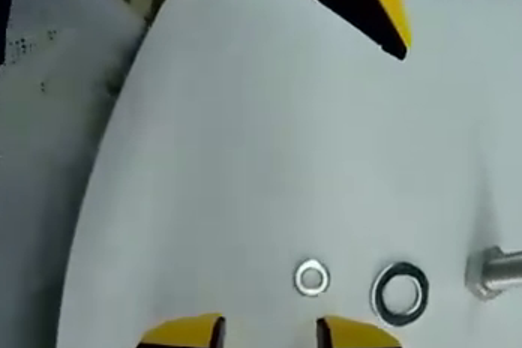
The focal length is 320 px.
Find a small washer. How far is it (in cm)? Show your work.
Location: (312, 276)
Edge pixels: (311, 258), (311, 296)
Size in pixels = 296 - 258 = 38 px
Physical size ≈ 2.0 cm
Distance = focal length × physical size / size in pixels = 320 × 2.0 / 38 = 16.8 cm
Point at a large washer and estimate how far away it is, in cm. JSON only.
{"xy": [401, 293], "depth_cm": 15.2}
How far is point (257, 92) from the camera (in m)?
0.191
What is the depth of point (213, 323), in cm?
10.1
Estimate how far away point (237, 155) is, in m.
0.179
